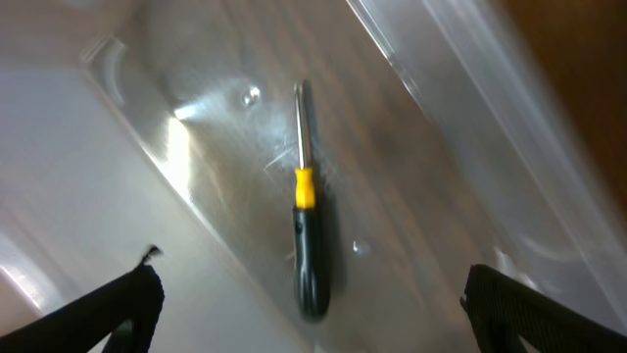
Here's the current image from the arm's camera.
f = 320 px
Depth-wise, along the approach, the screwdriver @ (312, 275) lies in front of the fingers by 84 millimetres.
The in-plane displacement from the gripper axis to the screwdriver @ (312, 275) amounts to 1 millimetre right and 69 millimetres down.
